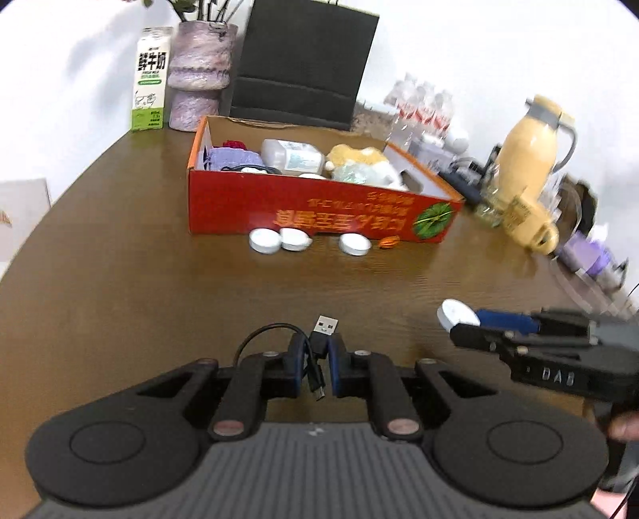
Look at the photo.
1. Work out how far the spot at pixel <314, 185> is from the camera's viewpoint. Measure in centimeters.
27.9 centimeters
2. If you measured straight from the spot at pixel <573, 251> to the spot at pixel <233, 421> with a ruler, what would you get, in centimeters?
81.8 centimeters
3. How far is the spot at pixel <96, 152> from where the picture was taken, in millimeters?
588 millimeters
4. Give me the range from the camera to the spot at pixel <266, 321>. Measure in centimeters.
22.6 centimeters
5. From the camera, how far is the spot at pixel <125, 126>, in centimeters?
57.0 centimeters
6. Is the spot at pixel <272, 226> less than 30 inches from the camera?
Yes
